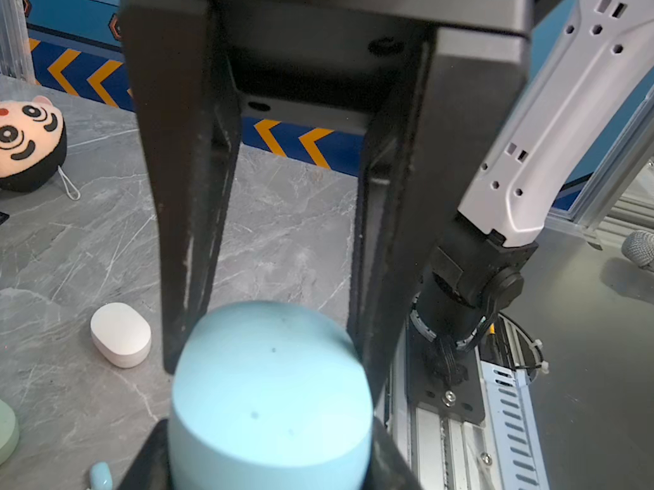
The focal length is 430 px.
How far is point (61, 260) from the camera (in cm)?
46.5
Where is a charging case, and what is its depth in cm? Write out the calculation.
Pixel: (267, 444)
Endpoints: (168, 425), (371, 449)
Size in pixels = sqrt((371 - 168)^2 + (449 - 425)^2) = 204 px
True size: about 3.7 cm
Depth = focal length * true size / size in pixels = 430 * 3.7 / 204 = 7.8 cm
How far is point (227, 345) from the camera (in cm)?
9.2
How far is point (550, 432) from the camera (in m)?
0.399
